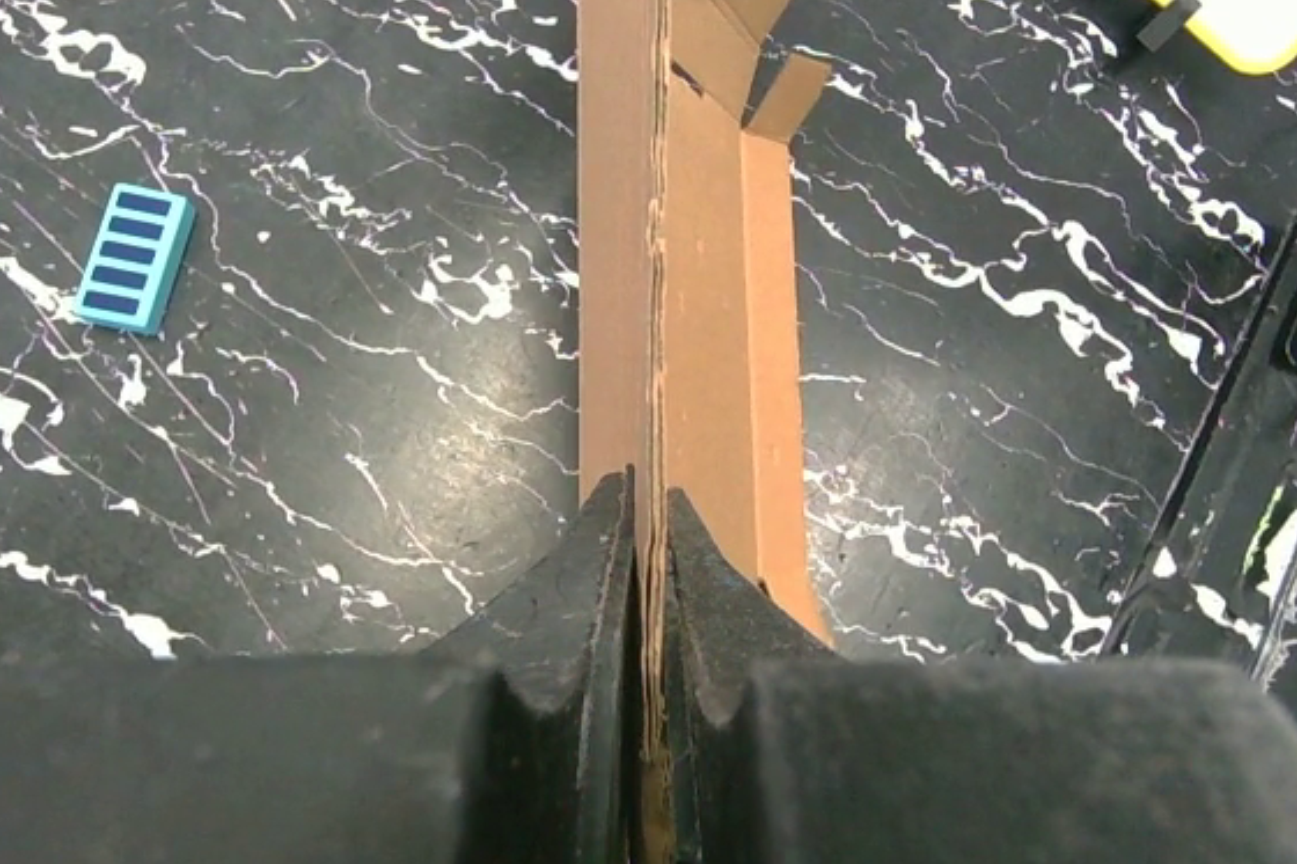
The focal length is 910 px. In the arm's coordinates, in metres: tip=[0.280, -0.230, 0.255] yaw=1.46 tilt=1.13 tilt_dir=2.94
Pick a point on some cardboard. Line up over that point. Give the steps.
Cardboard: at (691, 404)
Where the gripper would land: (544, 578)
Offset right in the image ≈ 0.043 m
Offset up in the image ≈ 0.056 m
Image right, in the arm's axes = (cos(yaw), sin(yaw)) = (cos(1.46), sin(1.46)) = (0.111, 0.994)
Image up, in the arm's axes = (-sin(yaw), cos(yaw)) = (-0.994, 0.111)
Move = offset right × image right + offset up × image up = 0.043 × (0.111, 0.994) + 0.056 × (-0.994, 0.111) = (-0.051, 0.049) m
Goal = tip + move = (0.280, -0.230) + (-0.051, 0.049) = (0.229, -0.181) m
Distance to move = √((-0.051)² + 0.049²) = 0.071 m
Lined up already (within 0.02 m)? 0.071 ≥ 0.02, so no
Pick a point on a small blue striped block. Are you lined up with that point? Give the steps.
Small blue striped block: at (130, 272)
Where the gripper would land: (544, 578)
Offset right in the image ≈ -0.172 m
Offset up in the image ≈ 0.118 m
Image right, in the arm's axes = (cos(yaw), sin(yaw)) = (cos(1.46), sin(1.46)) = (0.111, 0.994)
Image up, in the arm's axes = (-sin(yaw), cos(yaw)) = (-0.994, 0.111)
Move = offset right × image right + offset up × image up = -0.172 × (0.111, 0.994) + 0.118 × (-0.994, 0.111) = (-0.136, -0.158) m
Goal = tip + move = (0.280, -0.230) + (-0.136, -0.158) = (0.144, -0.388) m
Distance to move = √((-0.136)² + (-0.158)²) = 0.208 m
Lined up (within 0.02 m)? 0.208 ≥ 0.02, so no
